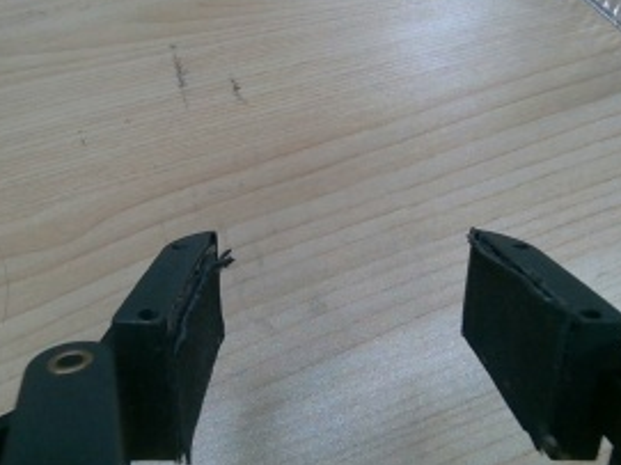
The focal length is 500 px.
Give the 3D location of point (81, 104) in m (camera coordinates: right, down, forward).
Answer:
(-0.094, -0.052, 0.200)

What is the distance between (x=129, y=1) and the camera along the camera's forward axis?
0.777 ft

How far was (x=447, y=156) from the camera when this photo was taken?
0.179 m

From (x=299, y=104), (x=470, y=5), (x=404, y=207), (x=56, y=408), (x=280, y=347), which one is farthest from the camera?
(x=470, y=5)

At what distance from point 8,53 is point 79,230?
0.111 meters

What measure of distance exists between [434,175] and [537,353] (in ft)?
0.340

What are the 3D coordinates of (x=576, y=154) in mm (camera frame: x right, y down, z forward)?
(93, -27, 178)

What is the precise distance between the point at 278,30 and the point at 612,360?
0.192m

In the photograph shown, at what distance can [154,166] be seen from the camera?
0.595ft

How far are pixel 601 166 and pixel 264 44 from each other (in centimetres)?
14.0

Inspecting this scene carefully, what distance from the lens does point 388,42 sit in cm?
21.4

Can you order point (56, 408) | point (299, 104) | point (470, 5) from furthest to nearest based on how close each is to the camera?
1. point (470, 5)
2. point (299, 104)
3. point (56, 408)

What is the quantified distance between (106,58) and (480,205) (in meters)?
0.167

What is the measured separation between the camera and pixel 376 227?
16.4 cm

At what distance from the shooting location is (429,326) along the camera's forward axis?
145 millimetres

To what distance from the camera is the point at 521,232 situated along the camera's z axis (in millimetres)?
162

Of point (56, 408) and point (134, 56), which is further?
point (134, 56)

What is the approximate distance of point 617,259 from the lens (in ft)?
0.510

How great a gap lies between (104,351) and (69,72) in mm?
184

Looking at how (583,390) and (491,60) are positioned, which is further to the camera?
(491,60)

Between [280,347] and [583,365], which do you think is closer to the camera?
[583,365]

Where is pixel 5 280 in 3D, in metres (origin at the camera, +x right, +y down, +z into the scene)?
(-0.100, 0.016, 0.157)

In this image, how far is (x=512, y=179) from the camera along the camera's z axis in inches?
6.81
